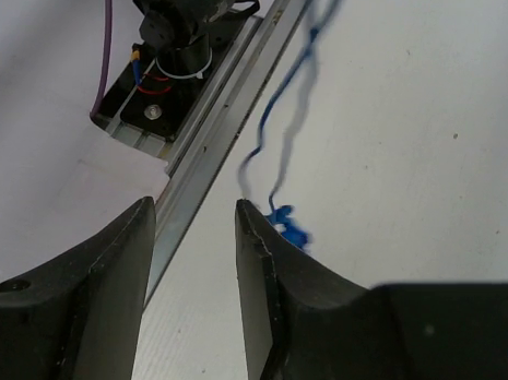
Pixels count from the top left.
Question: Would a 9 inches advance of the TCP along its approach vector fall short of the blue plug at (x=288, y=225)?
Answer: no

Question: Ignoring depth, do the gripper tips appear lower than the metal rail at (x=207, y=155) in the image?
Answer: yes

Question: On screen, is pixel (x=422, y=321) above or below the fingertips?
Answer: below

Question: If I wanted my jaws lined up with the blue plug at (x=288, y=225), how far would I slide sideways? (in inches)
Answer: right by 3.1 inches

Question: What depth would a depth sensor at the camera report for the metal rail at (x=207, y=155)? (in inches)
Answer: approx. 18.0 inches

